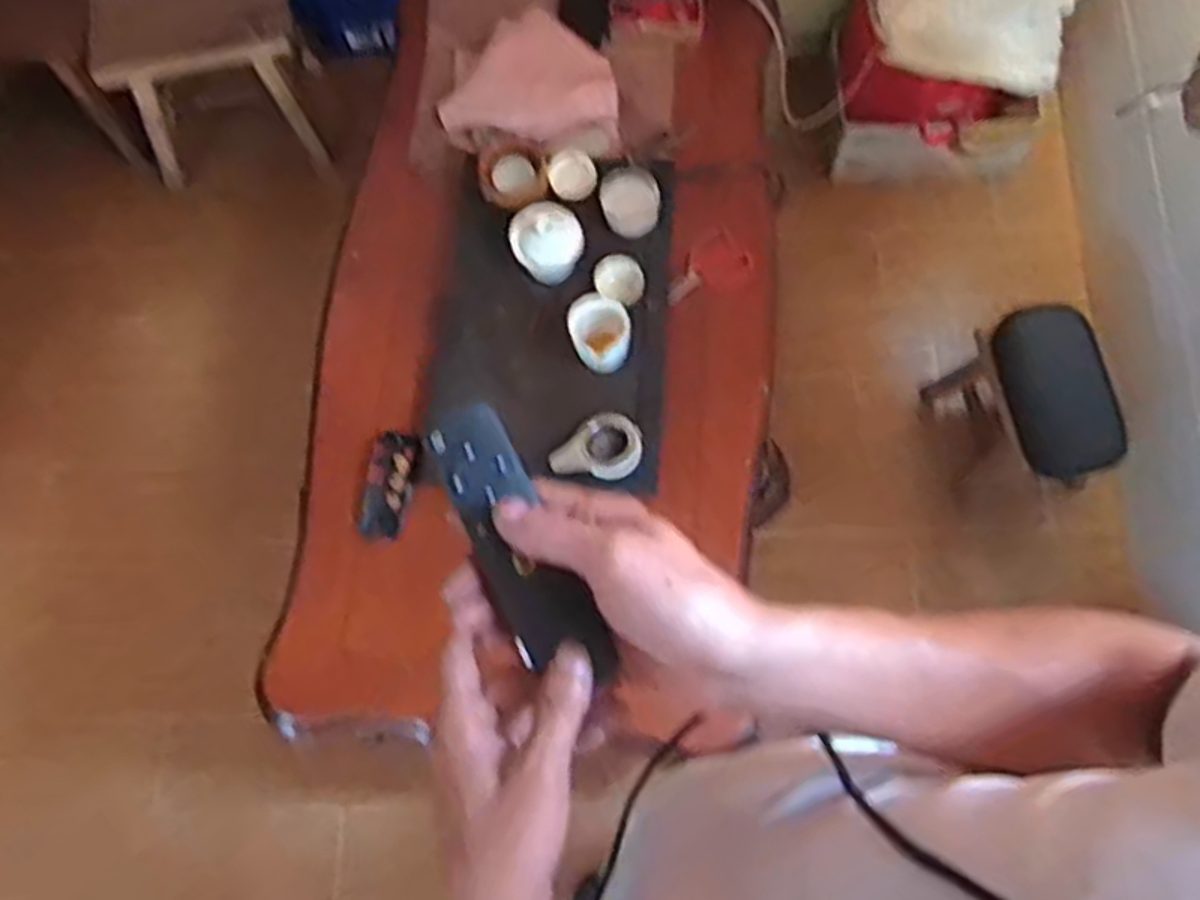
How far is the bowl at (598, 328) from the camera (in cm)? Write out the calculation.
Edge pixels: (598, 293), (598, 373)
Actual size ≈ 9.9 cm
Apparent size = 373 - 293 = 80 px
Focal length ≈ 970 px
Distance from the camera = focal length · actual size / apparent size = 970 · 9.9 / 80 = 120.0 cm
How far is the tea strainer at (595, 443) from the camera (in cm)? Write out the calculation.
Edge pixels: (549, 454), (643, 454)
Actual size ≈ 11.4 cm
Apparent size = 643 - 549 = 94 px
Distance from the camera = focal length · actual size / apparent size = 970 · 11.4 / 94 = 117.6 cm
